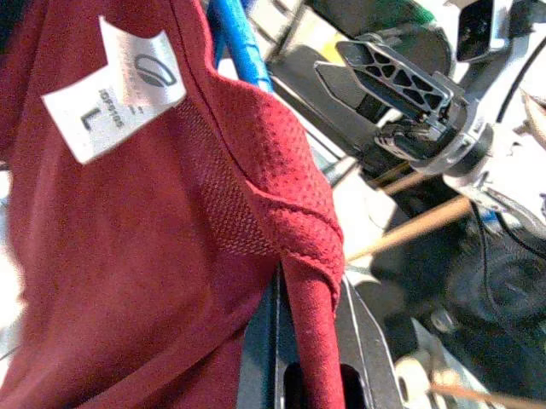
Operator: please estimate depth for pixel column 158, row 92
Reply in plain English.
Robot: Depth: 12.4 cm.
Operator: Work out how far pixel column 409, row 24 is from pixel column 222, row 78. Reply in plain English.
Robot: About 92.5 cm.
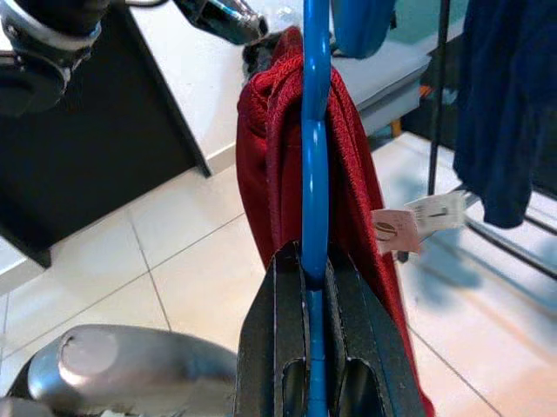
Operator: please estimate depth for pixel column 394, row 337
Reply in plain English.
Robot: Depth: 7.1 cm.
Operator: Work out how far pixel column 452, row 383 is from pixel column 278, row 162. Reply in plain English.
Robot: About 91.6 cm.
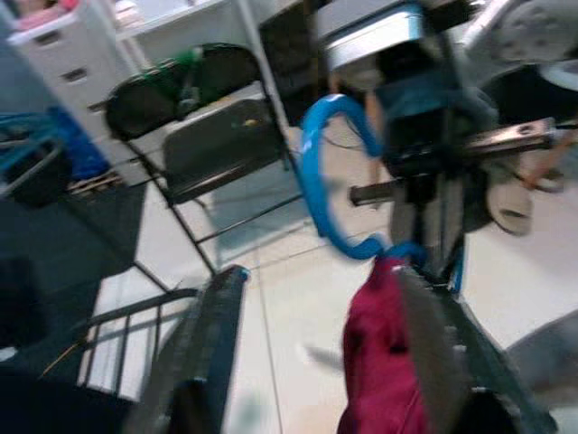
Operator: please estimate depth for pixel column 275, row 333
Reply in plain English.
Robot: Depth: 104.8 cm.
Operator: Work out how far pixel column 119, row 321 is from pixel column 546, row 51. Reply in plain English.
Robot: About 125.4 cm.
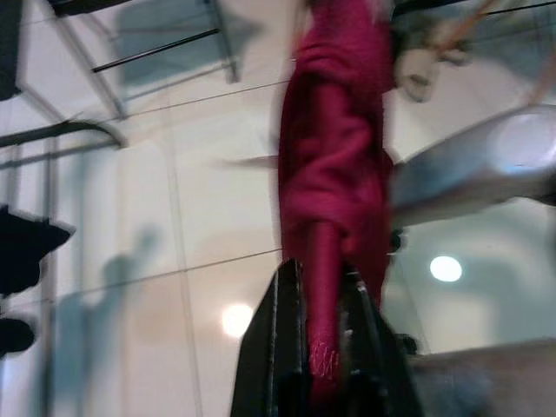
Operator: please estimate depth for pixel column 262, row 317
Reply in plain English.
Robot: Depth: 7.7 cm.
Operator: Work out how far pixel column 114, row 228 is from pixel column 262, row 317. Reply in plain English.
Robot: About 102.9 cm.
